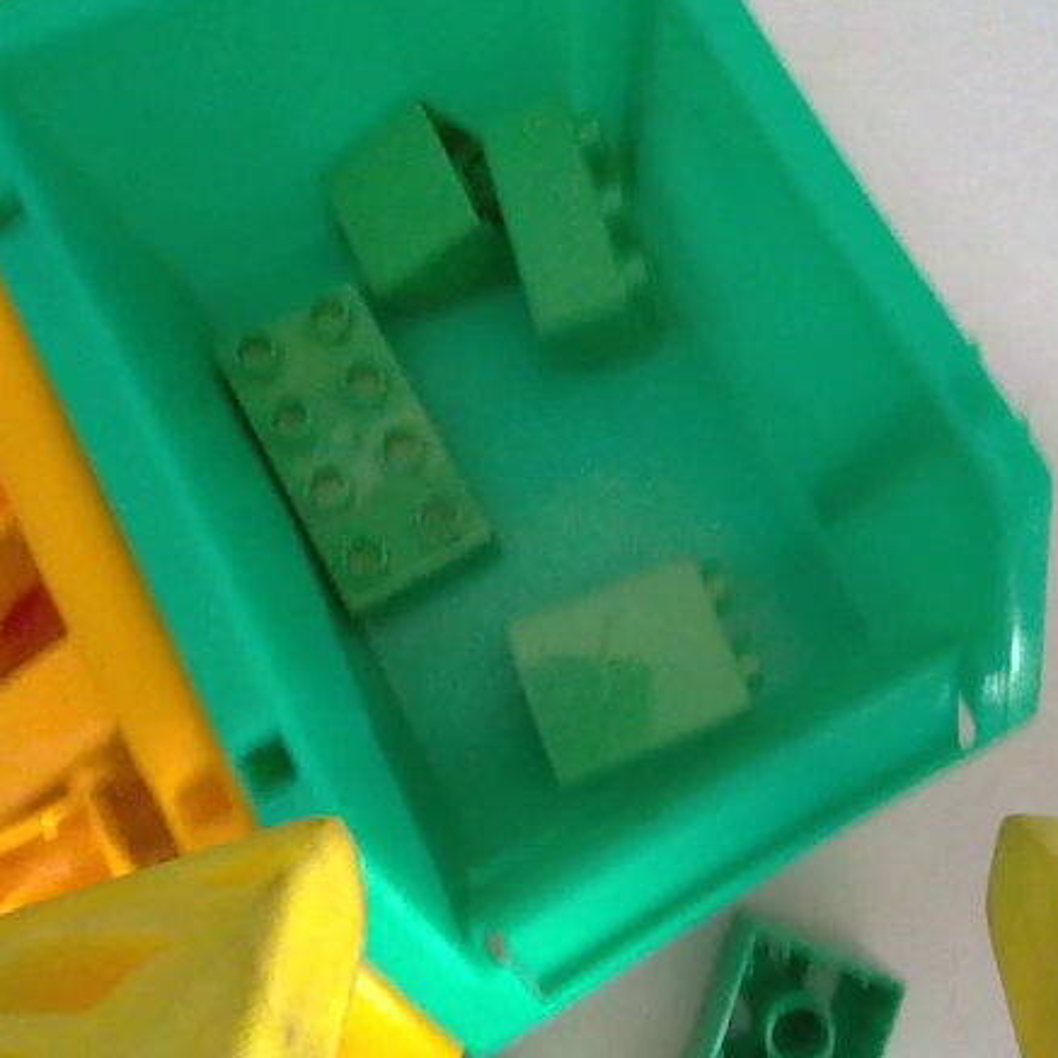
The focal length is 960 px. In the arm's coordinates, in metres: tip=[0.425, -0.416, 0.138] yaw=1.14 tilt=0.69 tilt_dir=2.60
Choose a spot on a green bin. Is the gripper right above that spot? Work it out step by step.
Green bin: pixel (913, 407)
Spot straight below the gripper: (637, 819)
Offset right in the image ≈ 0.042 m
Offset up in the image ≈ 0.063 m
Image right, in the arm's axes = (cos(yaw), sin(yaw)) = (cos(1.14), sin(1.14)) = (0.418, 0.909)
Image up, in the arm's axes = (-sin(yaw), cos(yaw)) = (-0.909, 0.418)
Move = offset right × image right + offset up × image up = 0.042 × (0.418, 0.909) + 0.063 × (-0.909, 0.418) = (-0.040, 0.065) m
Goal = tip + move = (0.425, -0.416) + (-0.040, 0.065) = (0.385, -0.351) m
Distance to move = √((-0.040)² + 0.065²) = 0.076 m
Lined up (within 0.02 m)? 0.076 ≥ 0.02, so no
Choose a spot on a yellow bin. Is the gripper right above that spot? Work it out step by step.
Yellow bin: pixel (18, 453)
Spot straight below the gripper: (637, 819)
Offset right in the image ≈ -0.087 m
Offset up in the image ≈ 0.051 m
Image right, in the arm's axes = (cos(yaw), sin(yaw)) = (cos(1.14), sin(1.14)) = (0.418, 0.909)
Image up, in the arm's axes = (-sin(yaw), cos(yaw)) = (-0.909, 0.418)
Move = offset right × image right + offset up × image up = -0.087 × (0.418, 0.909) + 0.051 × (-0.909, 0.418) = (-0.083, -0.058) m
Goal = tip + move = (0.425, -0.416) + (-0.083, -0.058) = (0.342, -0.474) m
Distance to move = √((-0.083)² + (-0.058)²) = 0.101 m
Lined up (within 0.02 m)? 0.101 ≥ 0.02, so no
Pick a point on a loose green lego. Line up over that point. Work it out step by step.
Loose green lego: pixel (802, 1032)
Spot straight below the gripper: (637, 819)
Offset right in the image ≈ 0.033 m
Offset up in the image ≈ -0.040 m
Image right, in the arm's axes = (cos(yaw), sin(yaw)) = (cos(1.14), sin(1.14)) = (0.418, 0.909)
Image up, in the arm's axes = (-sin(yaw), cos(yaw)) = (-0.909, 0.418)
Move = offset right × image right + offset up × image up = 0.033 × (0.418, 0.909) + (-0.040) × (-0.909, 0.418) = (0.050, 0.013) m
Goal = tip + move = (0.425, -0.416) + (0.050, 0.013) = (0.475, -0.403) m
Distance to move = √(0.050² + 0.013²) = 0.052 m
Lined up to begin with (within 0.02 m)? 0.052 ≥ 0.02, so no
